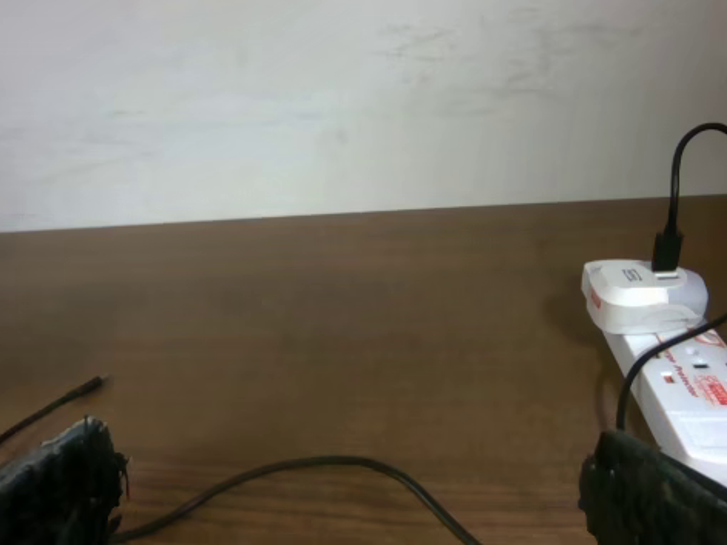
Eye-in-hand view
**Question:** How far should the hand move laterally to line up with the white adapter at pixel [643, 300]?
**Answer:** Right: 0.19 m

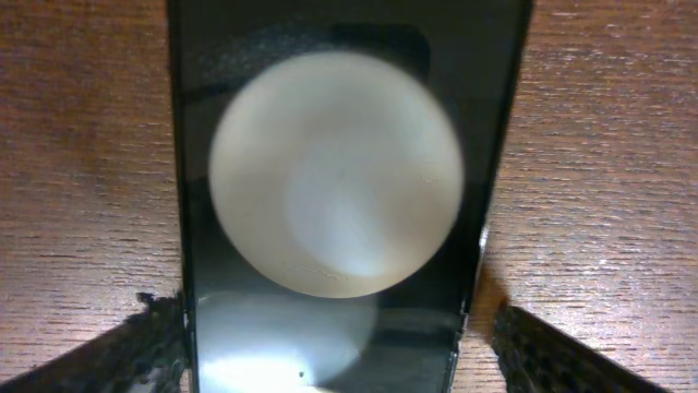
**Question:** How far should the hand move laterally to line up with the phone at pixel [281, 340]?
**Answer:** Left: 0.02 m

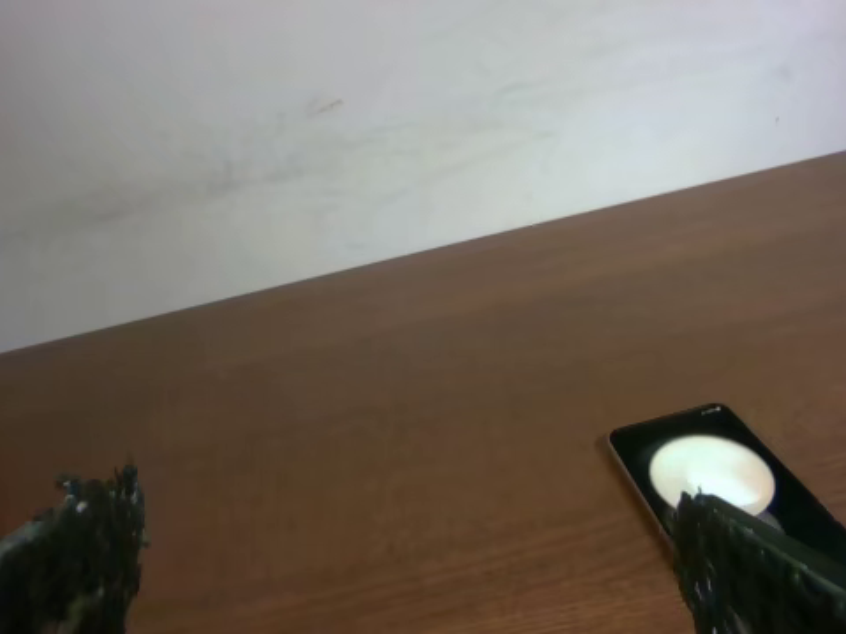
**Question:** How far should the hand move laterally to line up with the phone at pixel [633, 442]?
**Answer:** Right: 0.12 m

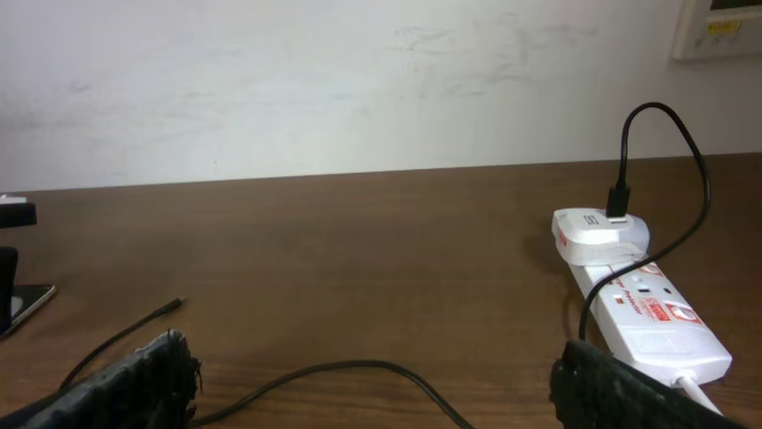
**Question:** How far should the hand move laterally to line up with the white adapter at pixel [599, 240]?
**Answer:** Right: 0.19 m

